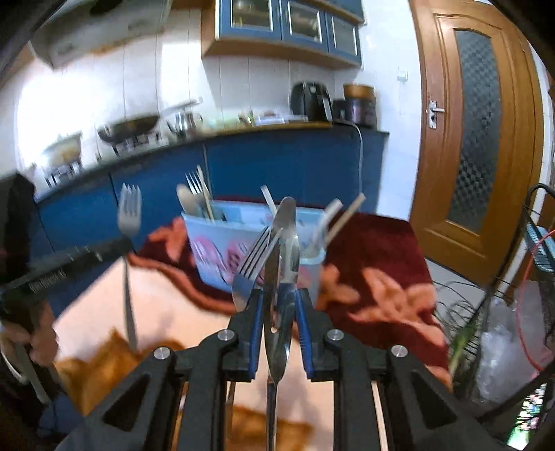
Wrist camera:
[request] The fork at (129, 212) is how far from the surface at (326, 98) in m? Answer in a sentence.
[reply] Going straight from the surface at (326, 98) to the fork at (129, 212) covers 1.302 m.
[request] The surface at (299, 100) is how far from the surface at (218, 112) in m? Answer in a sentence.
[reply] Going straight from the surface at (218, 112) to the surface at (299, 100) covers 0.501 m.
[request] The surface at (240, 316) is how far from the surface at (370, 158) in m? Answer in a sentence.
[reply] Going straight from the surface at (370, 158) to the surface at (240, 316) covers 1.466 m.
[request] The surface at (381, 339) is how far from the surface at (188, 194) in m? Answer in a sentence.
[reply] Going straight from the surface at (188, 194) to the surface at (381, 339) covers 0.317 m.
[request] Work out how far the fork at (129, 212) is from the camera's viewpoint. Answer in m. Answer in a sentence.
[reply] Seen from the camera, the fork at (129, 212) lies at a depth of 0.174 m.
[request] Compute the depth of the surface at (299, 100) in camera coordinates. Answer in m. Answer in a sentence.
[reply] From where the picture was taken, the surface at (299, 100) is about 1.088 m away.
[request] I need to know which of the surface at (370, 158) and the surface at (218, 112) is farther from the camera. Answer in a sentence.
[reply] Of the surface at (370, 158) and the surface at (218, 112), the one farther from the camera is the surface at (370, 158).
